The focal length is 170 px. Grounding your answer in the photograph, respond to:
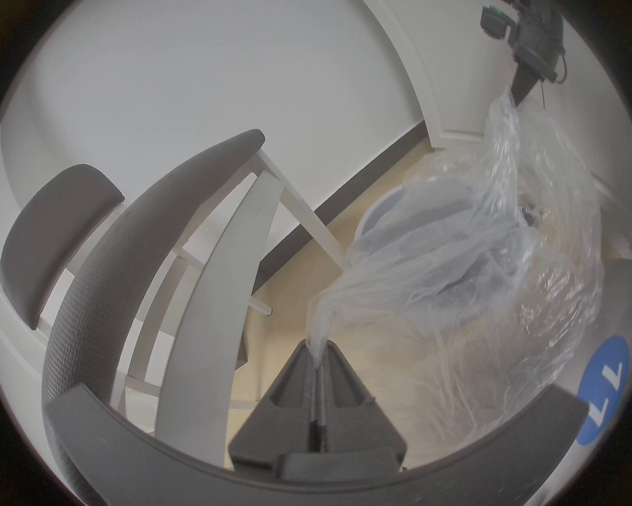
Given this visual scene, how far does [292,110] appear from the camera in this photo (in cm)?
46.2

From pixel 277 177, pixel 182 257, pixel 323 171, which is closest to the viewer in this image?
pixel 277 177

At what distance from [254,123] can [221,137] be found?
11.3 cm

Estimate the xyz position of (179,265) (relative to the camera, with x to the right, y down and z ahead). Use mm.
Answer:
(-366, 31, 376)

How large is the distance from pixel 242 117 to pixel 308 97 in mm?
234

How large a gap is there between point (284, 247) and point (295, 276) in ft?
0.445

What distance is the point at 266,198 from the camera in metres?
0.183

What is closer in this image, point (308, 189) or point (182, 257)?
point (182, 257)

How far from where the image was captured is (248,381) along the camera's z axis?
488 millimetres

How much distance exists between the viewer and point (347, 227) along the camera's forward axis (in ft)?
2.164

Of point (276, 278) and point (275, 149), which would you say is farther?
point (276, 278)

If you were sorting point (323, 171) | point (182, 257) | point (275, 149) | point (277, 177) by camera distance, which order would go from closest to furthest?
point (277, 177) < point (182, 257) < point (275, 149) < point (323, 171)

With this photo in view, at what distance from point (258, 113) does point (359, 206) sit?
0.512 meters

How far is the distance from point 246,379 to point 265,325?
0.214m

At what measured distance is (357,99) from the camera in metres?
0.510

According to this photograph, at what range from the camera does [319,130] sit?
1.741 feet

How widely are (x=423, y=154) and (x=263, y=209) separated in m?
0.845

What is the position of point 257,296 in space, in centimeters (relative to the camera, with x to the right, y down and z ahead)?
(-26.9, 19.2, 72.8)

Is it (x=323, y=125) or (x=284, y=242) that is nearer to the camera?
(x=323, y=125)

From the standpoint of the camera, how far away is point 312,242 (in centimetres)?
72.0

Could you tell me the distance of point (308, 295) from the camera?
0.571 meters

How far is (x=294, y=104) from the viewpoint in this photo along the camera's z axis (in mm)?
452

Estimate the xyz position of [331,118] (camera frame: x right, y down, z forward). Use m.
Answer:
(0.054, -0.494, 0.521)
